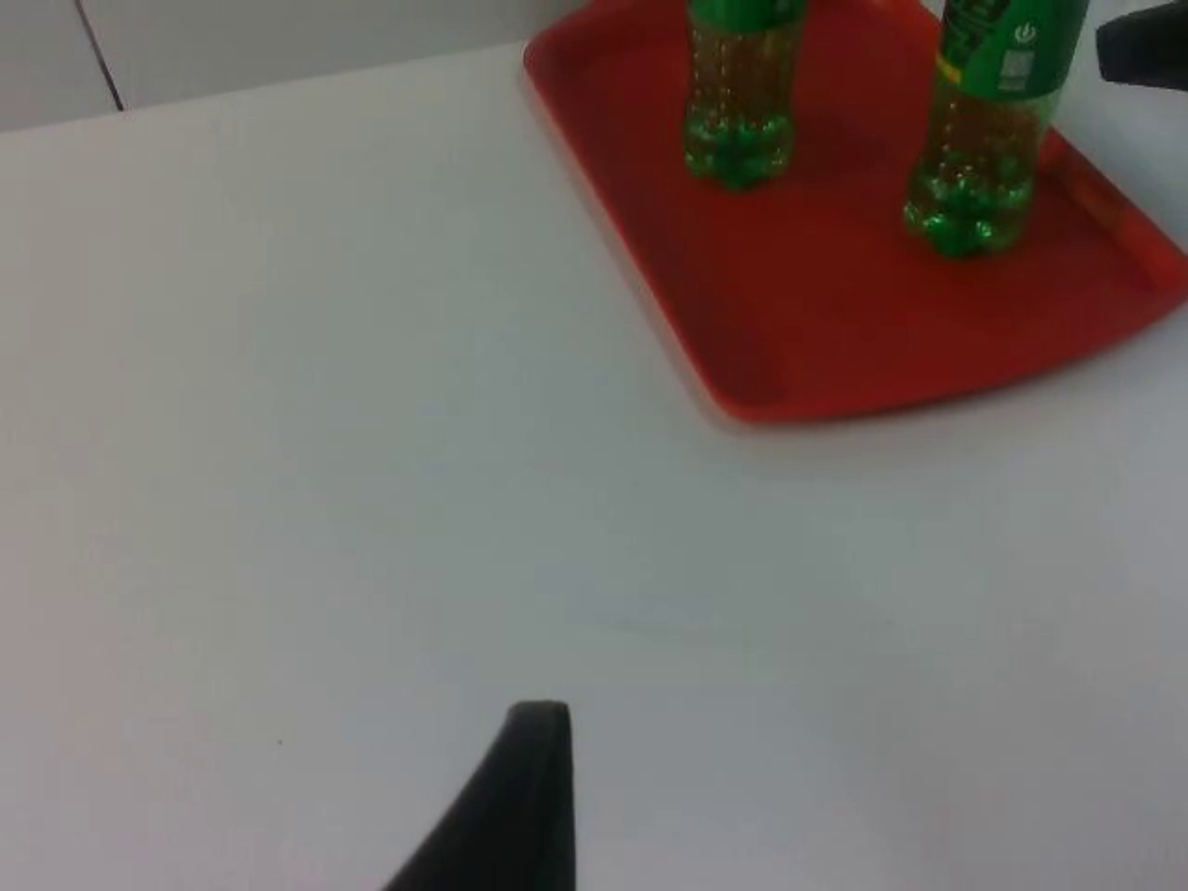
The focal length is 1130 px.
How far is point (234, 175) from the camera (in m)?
0.649
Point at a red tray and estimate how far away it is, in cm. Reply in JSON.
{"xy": [806, 310], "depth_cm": 56.5}
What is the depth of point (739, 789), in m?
0.409
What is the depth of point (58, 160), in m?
0.662
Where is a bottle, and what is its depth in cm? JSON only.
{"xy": [1005, 56], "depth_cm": 49.7}
